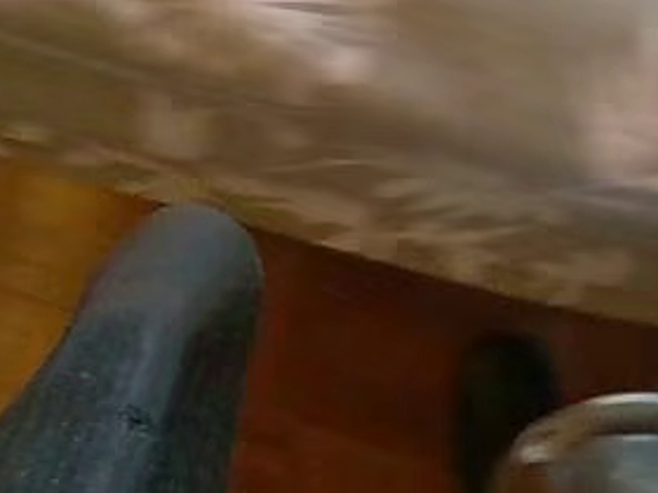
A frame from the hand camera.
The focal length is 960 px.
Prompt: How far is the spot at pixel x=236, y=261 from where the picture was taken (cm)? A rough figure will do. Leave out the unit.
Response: 9

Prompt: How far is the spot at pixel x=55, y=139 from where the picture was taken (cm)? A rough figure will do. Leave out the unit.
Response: 35

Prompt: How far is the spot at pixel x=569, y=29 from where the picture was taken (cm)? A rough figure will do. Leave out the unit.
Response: 27

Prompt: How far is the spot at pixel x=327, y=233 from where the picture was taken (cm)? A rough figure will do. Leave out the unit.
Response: 36

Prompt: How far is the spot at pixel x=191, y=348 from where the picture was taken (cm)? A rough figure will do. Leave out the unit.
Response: 7

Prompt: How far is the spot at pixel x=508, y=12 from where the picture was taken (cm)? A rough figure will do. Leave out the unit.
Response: 27

